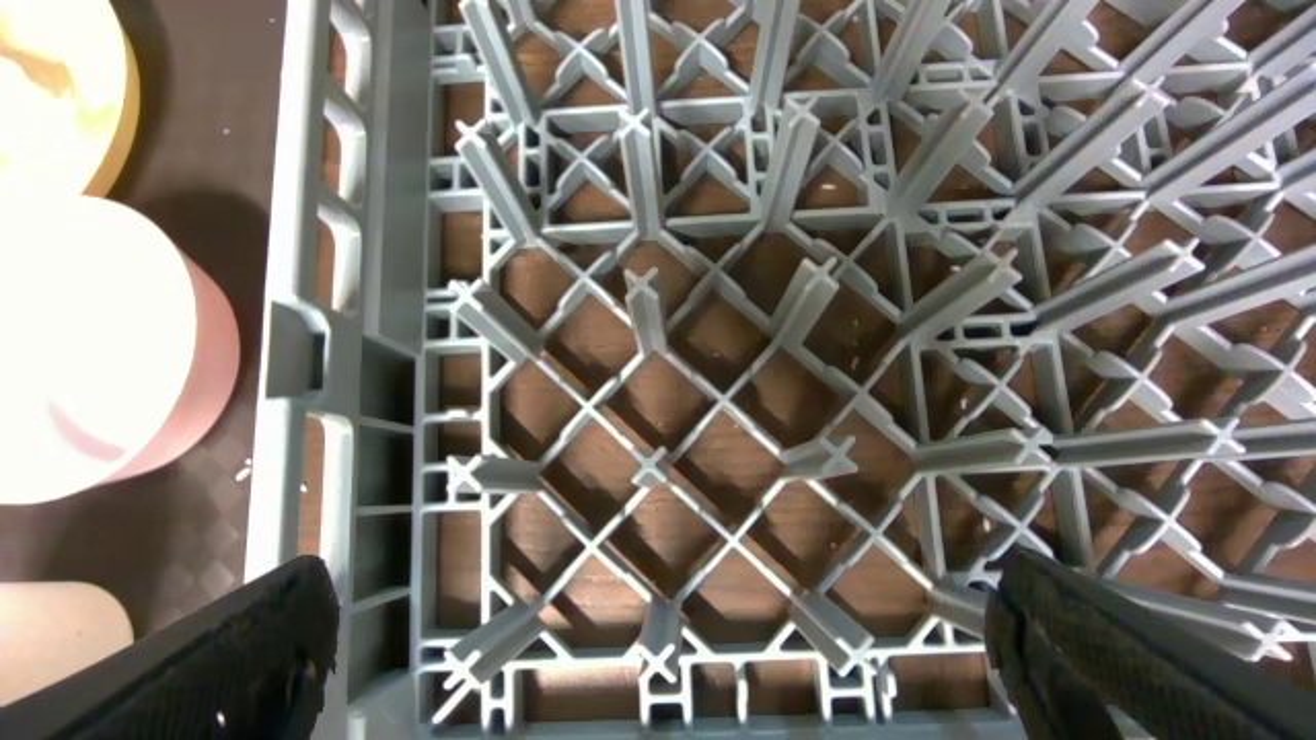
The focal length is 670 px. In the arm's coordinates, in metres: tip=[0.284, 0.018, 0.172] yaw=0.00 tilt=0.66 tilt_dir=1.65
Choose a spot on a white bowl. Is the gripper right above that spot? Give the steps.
White bowl: at (83, 350)
Going straight down, the gripper lands at: (677, 553)
Error right in the image ≈ -0.264 m
Error up in the image ≈ 0.082 m
Image right, in the arm's axes = (cos(yaw), sin(yaw)) = (cos(0.00), sin(0.00)) = (1.000, 0.000)
Image up, in the arm's axes = (-sin(yaw), cos(yaw)) = (0.000, 1.000)
Move = error right × image right + error up × image up = -0.264 × (1.000, 0.000) + 0.082 × (0.000, 1.000) = (-0.264, 0.082) m
Target = tip + move = (0.284, 0.018) + (-0.264, 0.082) = (0.020, 0.100) m
Distance to move = √((-0.264)² + 0.082²) = 0.276 m
Lined up (within 0.02 m)? 0.276 ≥ 0.02, so no
